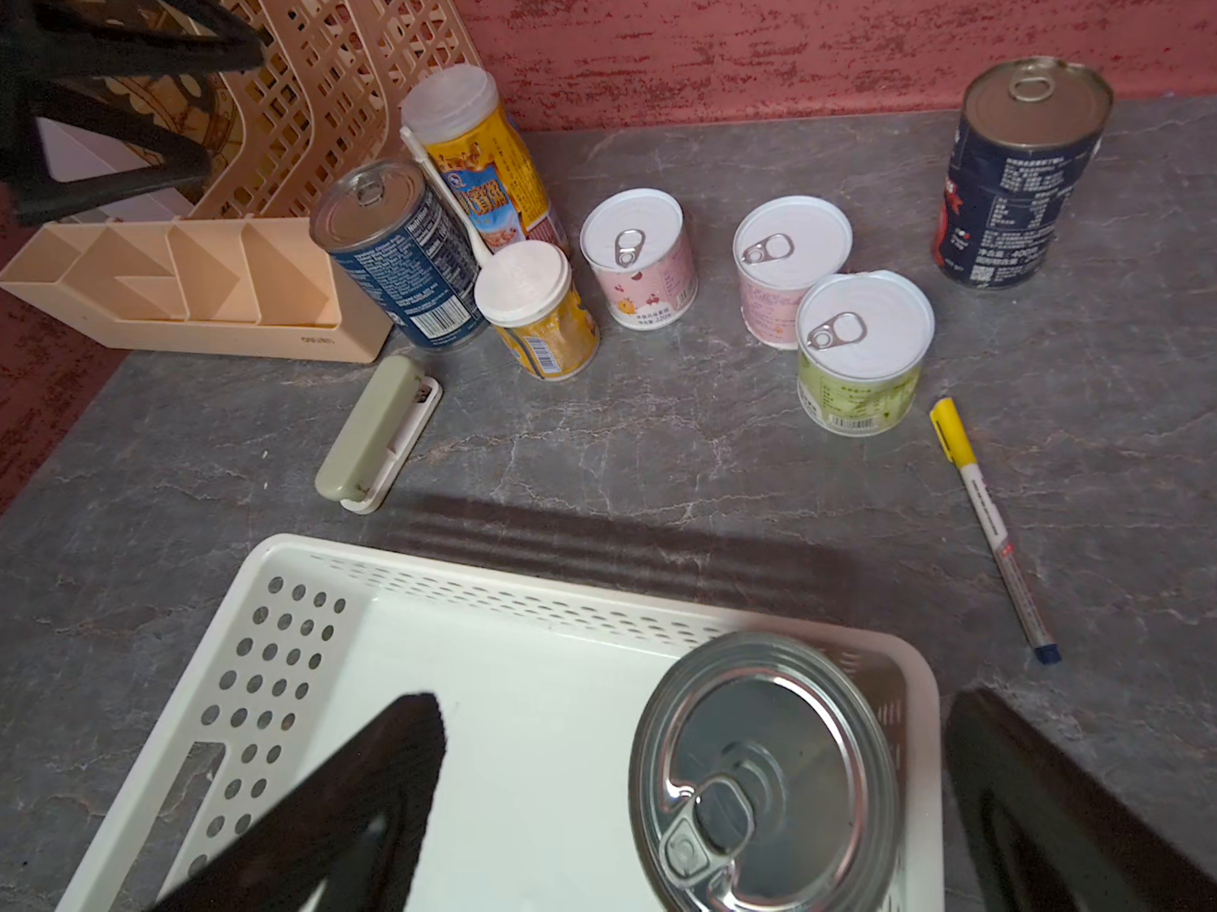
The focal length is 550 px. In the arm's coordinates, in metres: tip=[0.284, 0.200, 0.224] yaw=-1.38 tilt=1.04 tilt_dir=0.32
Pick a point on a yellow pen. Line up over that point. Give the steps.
Yellow pen: pixel (993, 520)
Where the gripper would land: (756, 755)
Gap right in the picture ~ 0.124 m
Gap up in the picture ~ 0.108 m
Picture right, in the arm's axes = (cos(yaw), sin(yaw)) = (cos(-1.38), sin(-1.38)) = (0.190, -0.982)
Picture up, in the arm's axes = (-sin(yaw), cos(yaw)) = (0.982, 0.190)
Move = gap right * picture right + gap up * picture up = 0.124 * (0.190, -0.982) + 0.108 * (0.982, 0.190) = (0.130, -0.101) m
Target = tip + move = (0.284, 0.200) + (0.130, -0.101) = (0.414, 0.099) m
Distance to move = sqrt(0.130**2 + (-0.101)**2) = 0.165 m
Lined up to begin with (within 0.02 m)? 0.165 >= 0.02, so no
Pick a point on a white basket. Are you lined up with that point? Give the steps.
White basket: pixel (505, 581)
Where the gripper would land: (756, 755)
Gap right in the picture ~ -0.117 m
Gap up in the picture ~ 0.067 m
Picture right, in the arm's axes = (cos(yaw), sin(yaw)) = (cos(-1.38), sin(-1.38)) = (0.190, -0.982)
Picture up, in the arm's axes = (-sin(yaw), cos(yaw)) = (0.982, 0.190)
Move = gap right * picture right + gap up * picture up = -0.117 * (0.190, -0.982) + 0.067 * (0.982, 0.190) = (0.044, 0.128) m
Target = tip + move = (0.284, 0.200) + (0.044, 0.128) = (0.328, 0.328) m
Distance to move = sqrt(0.044**2 + 0.128**2) = 0.135 m
Lined up (within 0.02 m)? 0.135 >= 0.02, so no
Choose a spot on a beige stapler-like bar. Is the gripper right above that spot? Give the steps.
Beige stapler-like bar: pixel (375, 434)
Where the gripper would land: (756, 755)
Gap right in the picture ~ -0.258 m
Gap up in the picture ~ 0.181 m
Picture right, in the arm's axes = (cos(yaw), sin(yaw)) = (cos(-1.38), sin(-1.38)) = (0.190, -0.982)
Picture up, in the arm's axes = (-sin(yaw), cos(yaw)) = (0.982, 0.190)
Move = gap right * picture right + gap up * picture up = -0.258 * (0.190, -0.982) + 0.181 * (0.982, 0.190) = (0.129, 0.288) m
Target = tip + move = (0.284, 0.200) + (0.129, 0.288) = (0.413, 0.488) m
Distance to move = sqrt(0.129**2 + 0.288**2) = 0.316 m
Lined up (within 0.02 m)? 0.316 >= 0.02, so no
